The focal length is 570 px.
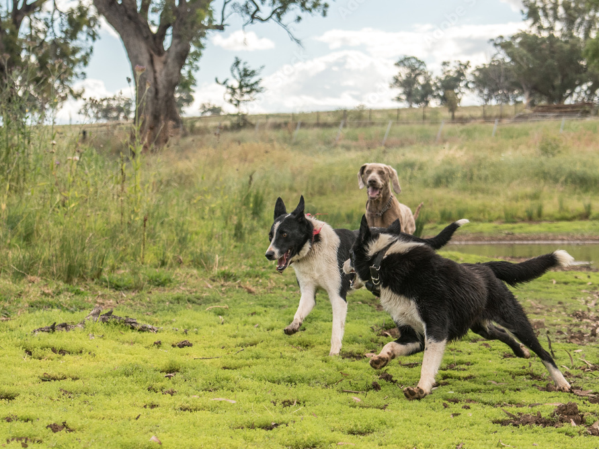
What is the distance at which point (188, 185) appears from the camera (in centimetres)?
1674

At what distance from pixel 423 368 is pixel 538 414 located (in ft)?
3.02

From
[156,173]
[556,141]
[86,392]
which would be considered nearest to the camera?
[86,392]

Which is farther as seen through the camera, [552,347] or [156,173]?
[156,173]

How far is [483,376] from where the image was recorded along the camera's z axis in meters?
5.41

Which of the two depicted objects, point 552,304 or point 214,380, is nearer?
point 214,380

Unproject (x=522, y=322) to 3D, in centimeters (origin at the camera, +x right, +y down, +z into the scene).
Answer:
(206, 91, 524)

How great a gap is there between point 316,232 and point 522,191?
1677cm

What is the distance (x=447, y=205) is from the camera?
20283 millimetres

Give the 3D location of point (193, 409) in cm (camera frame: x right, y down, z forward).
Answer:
(-79, 138, 427)

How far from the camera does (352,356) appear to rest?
6070mm

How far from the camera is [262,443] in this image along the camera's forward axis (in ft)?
11.9

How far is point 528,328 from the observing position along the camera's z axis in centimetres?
525

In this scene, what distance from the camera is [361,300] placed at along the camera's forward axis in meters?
9.08

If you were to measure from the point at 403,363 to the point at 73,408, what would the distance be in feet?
10.5

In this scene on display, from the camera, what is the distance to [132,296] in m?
8.04

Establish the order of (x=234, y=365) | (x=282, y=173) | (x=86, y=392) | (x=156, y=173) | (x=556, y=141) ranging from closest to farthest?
1. (x=86, y=392)
2. (x=234, y=365)
3. (x=156, y=173)
4. (x=282, y=173)
5. (x=556, y=141)

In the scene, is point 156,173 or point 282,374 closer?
point 282,374

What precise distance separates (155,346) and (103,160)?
21.0ft

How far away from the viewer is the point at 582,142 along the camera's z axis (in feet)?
91.8

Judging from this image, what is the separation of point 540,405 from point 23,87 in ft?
28.0

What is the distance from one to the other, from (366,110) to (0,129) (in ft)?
130

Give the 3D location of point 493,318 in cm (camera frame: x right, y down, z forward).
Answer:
(180, 87, 524)
